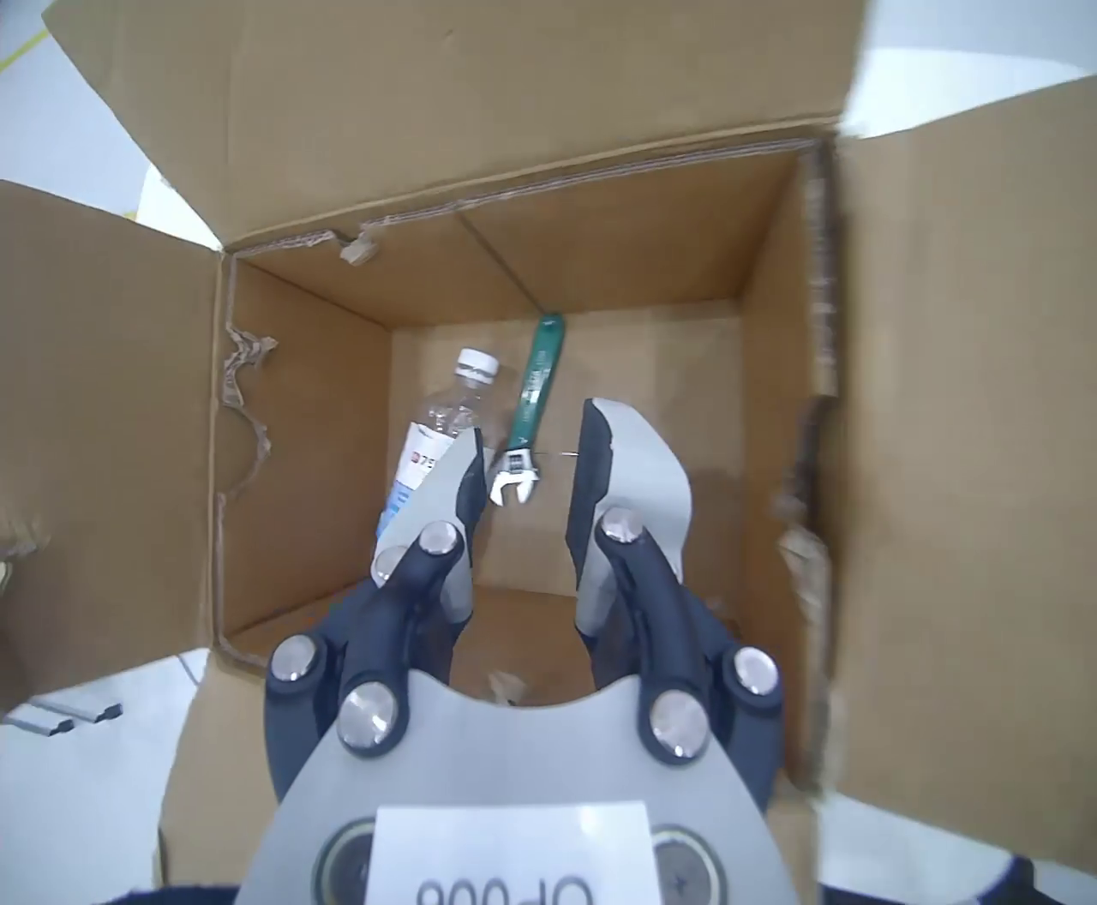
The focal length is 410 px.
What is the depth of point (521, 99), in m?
0.142
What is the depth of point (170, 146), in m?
0.178
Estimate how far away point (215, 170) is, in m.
0.190
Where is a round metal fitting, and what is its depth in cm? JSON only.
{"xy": [291, 661], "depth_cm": 6.6}
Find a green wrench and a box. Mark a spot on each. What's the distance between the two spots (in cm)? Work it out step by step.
Green wrench: pixel (516, 470), depth ≈ 32.2 cm
Box: pixel (854, 338), depth ≈ 13.1 cm
Difference in the image plane ≈ 13.6 cm
Depth difference = 32.2 - 13.1 = 19.1 cm
Straight-line distance = sqrt(difference in the image plane^2 + depth difference^2) = sqrt(13.6^2 + 19.1^2) = 23.4 cm
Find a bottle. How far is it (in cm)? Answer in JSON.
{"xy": [477, 368], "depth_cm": 30.3}
